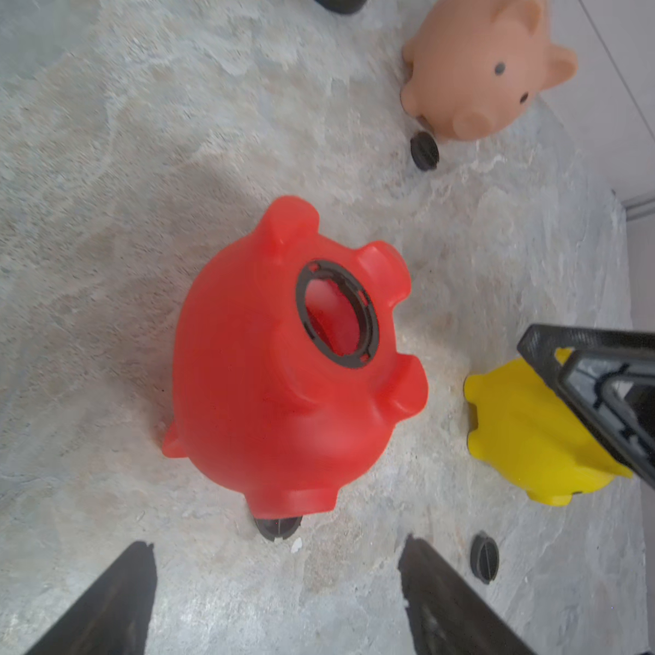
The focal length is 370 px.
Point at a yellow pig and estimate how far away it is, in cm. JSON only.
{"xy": [528, 442], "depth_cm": 28.9}
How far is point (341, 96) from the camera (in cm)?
28.6
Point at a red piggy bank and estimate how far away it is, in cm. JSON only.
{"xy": [272, 386], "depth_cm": 11.1}
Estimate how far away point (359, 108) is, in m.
0.30
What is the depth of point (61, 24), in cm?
18.0
